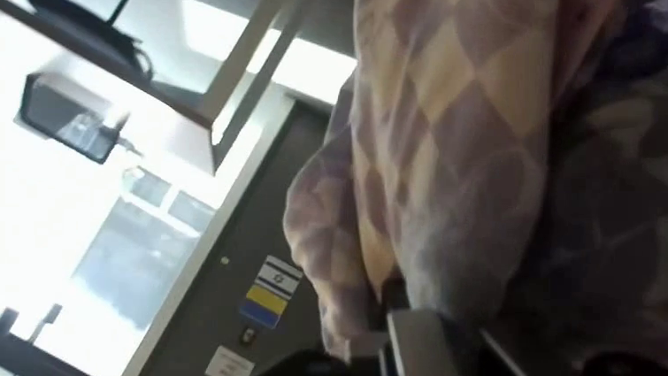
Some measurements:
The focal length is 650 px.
Q: Roughly how far is the spot at x=641, y=121 from the spot at x=520, y=171 in the actual scene?
A: 2.9 cm.
Q: quick q: the spot at x=412, y=290 under 8.5 cm from the cam?
A: No.
Q: If you measured straight from the spot at x=640, y=107 to the spot at x=213, y=257 with a ruler, what would you get?
A: 435.2 cm.
Q: So how far away from us is the spot at x=641, y=121 in this picture?
A: 13.2 cm.
Q: Between the spot at x=412, y=290 and the spot at x=222, y=316, what's the distance?
A: 432.0 cm.
Q: Find the distance between the spot at x=520, y=171 and the camera.
A: 12.3 cm.
Q: What distance is the spot at x=640, y=107 from the camera at?
A: 13.3 cm.
Q: Quick sanity check: the spot at x=222, y=316 more than 1000 cm out from the camera?
A: No.
